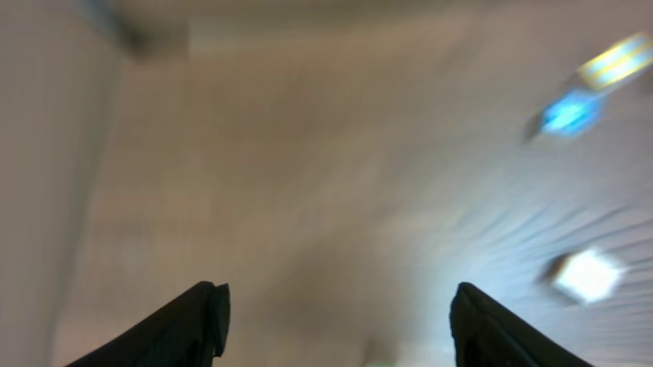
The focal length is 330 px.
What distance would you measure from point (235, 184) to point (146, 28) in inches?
12.02

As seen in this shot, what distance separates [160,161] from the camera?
0.453 meters

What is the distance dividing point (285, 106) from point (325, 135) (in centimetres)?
7.3

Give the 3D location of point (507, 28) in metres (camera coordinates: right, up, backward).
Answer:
(0.215, 0.187, -0.393)

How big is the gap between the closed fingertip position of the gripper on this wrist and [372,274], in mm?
258

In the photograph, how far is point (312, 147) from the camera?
404mm

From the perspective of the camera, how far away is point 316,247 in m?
0.364

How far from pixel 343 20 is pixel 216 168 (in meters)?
0.259

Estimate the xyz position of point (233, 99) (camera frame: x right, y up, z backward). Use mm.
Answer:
(-130, 117, -456)

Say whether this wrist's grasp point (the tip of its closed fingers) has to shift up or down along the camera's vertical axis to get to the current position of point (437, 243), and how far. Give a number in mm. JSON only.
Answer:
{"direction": "down", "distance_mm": 26}

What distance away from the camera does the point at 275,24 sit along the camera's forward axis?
46.5 cm

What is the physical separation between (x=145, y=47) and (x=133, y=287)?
1.258 feet

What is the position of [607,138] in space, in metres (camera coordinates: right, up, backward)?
(0.281, 0.046, -0.329)

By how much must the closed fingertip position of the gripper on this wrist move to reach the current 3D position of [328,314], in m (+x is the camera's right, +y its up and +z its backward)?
(0.001, -0.100, -0.244)

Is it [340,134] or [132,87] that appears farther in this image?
[132,87]

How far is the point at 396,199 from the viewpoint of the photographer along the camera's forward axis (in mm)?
360

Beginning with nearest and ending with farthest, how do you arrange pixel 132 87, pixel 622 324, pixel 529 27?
pixel 622 324 → pixel 529 27 → pixel 132 87

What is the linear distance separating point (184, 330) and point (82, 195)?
50.6 centimetres

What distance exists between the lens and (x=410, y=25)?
1.394ft

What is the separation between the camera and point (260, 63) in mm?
465

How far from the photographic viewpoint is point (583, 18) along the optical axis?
0.373 meters

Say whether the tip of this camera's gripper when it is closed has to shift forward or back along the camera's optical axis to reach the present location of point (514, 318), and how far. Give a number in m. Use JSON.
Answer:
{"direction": "back", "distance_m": 0.024}

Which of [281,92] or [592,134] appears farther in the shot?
[281,92]

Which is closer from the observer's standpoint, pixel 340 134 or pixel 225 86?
pixel 340 134

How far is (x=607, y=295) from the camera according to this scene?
28.9 cm

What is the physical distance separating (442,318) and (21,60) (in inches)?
23.01

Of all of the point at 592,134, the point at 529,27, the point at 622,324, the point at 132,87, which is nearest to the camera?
the point at 622,324
